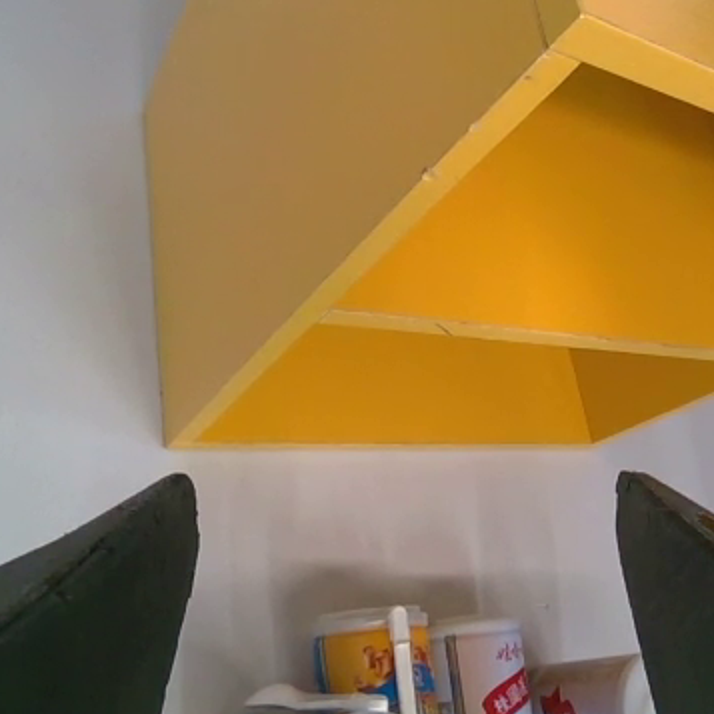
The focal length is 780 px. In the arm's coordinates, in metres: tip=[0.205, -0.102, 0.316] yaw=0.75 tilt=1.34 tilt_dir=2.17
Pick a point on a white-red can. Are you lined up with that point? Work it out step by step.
White-red can: at (479, 657)
Going straight down, the gripper lands at: (90, 651)
Gap right in the picture ≈ 0.199 m
Gap up in the picture ≈ 0.001 m
Picture right, in the arm's axes = (cos(yaw), sin(yaw)) = (cos(0.75), sin(0.75)) = (0.732, 0.682)
Picture up, in the arm's axes = (-sin(yaw), cos(yaw)) = (-0.682, 0.732)
Move = gap right * picture right + gap up * picture up = 0.199 * (0.732, 0.682) + 0.001 * (-0.682, 0.732) = (0.145, 0.136) m
New position = tip + move = (0.205, -0.102) + (0.145, 0.136) = (0.350, 0.034) m
Distance to move = sqrt(0.145^2 + 0.136^2) = 0.199 m
Lined up (within 0.02 m)? 0.199 >= 0.02, so no
